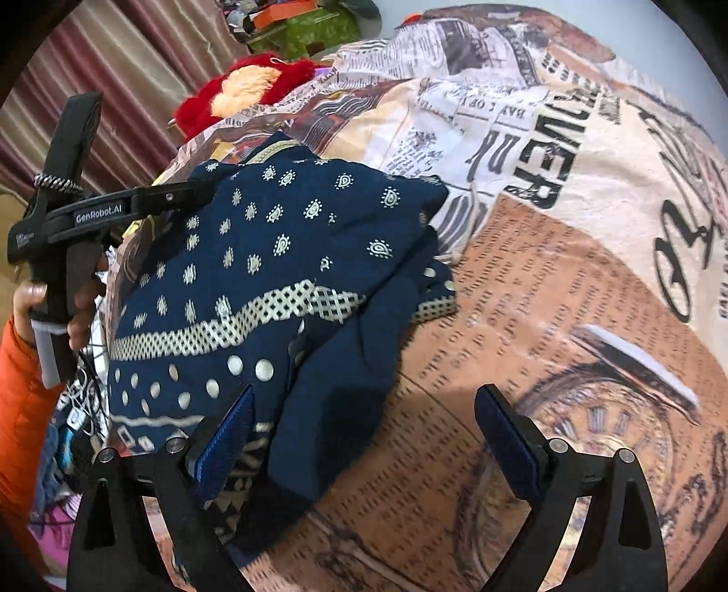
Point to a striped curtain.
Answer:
(114,73)

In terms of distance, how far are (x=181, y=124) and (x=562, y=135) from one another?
614 mm

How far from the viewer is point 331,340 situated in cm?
12.7

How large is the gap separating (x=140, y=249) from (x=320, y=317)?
25.0 centimetres

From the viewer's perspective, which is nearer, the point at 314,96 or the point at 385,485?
the point at 385,485

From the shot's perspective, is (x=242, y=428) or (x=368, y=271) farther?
(x=368, y=271)

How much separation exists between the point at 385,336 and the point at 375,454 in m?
0.06

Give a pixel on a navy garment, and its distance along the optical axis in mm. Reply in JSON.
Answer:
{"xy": [291, 273], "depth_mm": 131}

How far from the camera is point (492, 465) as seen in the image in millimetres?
109

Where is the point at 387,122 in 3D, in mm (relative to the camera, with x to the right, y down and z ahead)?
(22, -190, 243)

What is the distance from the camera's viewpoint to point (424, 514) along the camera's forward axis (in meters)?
0.10

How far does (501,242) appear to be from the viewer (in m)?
0.17

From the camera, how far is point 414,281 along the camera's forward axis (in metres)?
0.14

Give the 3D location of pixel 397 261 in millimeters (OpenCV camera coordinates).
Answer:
(15, -23, 138)

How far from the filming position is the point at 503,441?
79 mm

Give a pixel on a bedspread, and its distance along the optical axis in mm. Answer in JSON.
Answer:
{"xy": [569, 283], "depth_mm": 137}

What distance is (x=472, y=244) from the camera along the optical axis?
181 mm

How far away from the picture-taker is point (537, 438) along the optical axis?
68 mm

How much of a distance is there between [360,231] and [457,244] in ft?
0.28

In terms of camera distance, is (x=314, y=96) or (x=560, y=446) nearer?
(x=560, y=446)
